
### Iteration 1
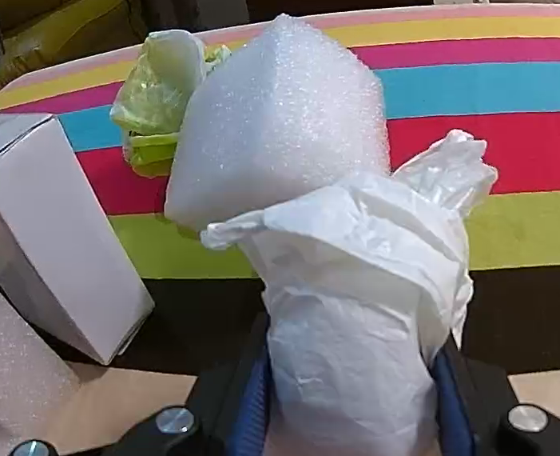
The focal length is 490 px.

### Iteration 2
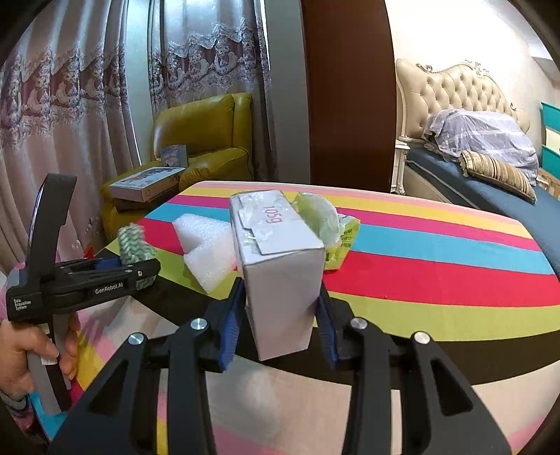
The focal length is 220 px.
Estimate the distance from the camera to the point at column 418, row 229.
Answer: 10.5 inches
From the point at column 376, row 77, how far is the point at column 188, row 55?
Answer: 66.3 inches
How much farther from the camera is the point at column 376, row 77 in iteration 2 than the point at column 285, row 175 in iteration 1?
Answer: 12.9 inches
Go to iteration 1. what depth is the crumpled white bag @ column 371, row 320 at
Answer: 3.8 inches
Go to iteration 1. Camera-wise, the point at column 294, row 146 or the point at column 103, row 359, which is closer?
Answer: the point at column 294, row 146
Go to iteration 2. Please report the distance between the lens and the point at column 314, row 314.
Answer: 4.3 inches
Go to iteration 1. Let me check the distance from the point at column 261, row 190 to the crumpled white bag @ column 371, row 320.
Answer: 2.2 inches
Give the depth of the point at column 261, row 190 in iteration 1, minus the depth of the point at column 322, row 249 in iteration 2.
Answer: 2.0 inches
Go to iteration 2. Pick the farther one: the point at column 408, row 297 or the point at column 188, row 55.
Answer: the point at column 188, row 55
